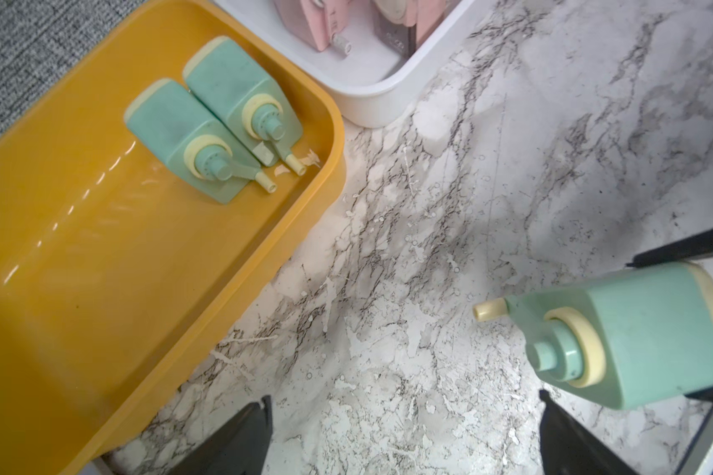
Suppose a robot must pull the mint green sharpener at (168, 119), not push it, so it lines up with the image centre. Which side of the mint green sharpener should the gripper hold, left or right?
Answer:
right
If the photo were rotated a quarter turn counterclockwise, would the mint green sharpener end up nearer the top or bottom?
Answer:
bottom
